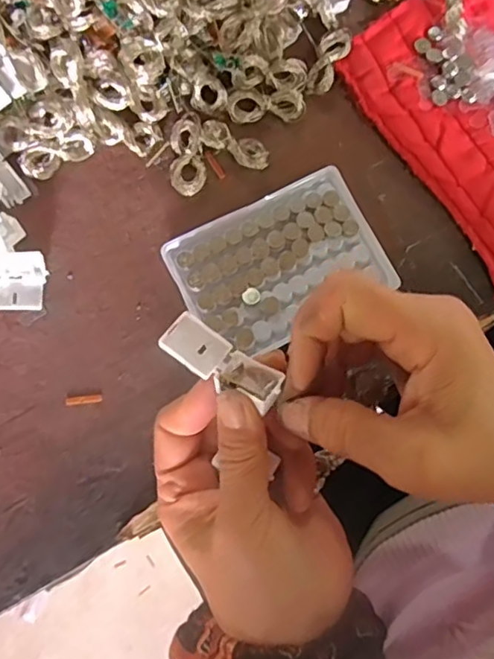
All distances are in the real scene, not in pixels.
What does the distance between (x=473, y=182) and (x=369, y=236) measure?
80 mm

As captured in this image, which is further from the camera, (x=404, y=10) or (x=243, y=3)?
(x=404, y=10)

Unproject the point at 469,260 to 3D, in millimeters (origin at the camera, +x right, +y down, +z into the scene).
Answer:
(148, -46, 372)

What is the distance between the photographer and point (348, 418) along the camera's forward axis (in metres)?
0.226

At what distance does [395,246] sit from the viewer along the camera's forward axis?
372 mm

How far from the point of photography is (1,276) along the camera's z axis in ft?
1.203

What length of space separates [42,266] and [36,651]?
906mm

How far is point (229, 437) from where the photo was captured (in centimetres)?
24.6

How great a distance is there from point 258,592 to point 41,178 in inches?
11.52

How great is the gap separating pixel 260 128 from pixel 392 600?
1.057 feet

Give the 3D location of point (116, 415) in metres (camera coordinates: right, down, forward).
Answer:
(-0.082, 0.053, 0.370)

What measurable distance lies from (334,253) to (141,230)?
0.130 metres

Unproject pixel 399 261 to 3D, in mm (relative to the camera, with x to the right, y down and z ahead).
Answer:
(100, -45, 370)

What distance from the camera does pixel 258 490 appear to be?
243 millimetres

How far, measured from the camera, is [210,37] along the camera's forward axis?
366 mm

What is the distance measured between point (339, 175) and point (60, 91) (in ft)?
0.617

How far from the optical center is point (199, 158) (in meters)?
0.380

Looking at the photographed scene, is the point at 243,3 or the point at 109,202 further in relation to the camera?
the point at 109,202

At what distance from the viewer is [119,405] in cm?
37.1

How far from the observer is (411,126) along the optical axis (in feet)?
1.244
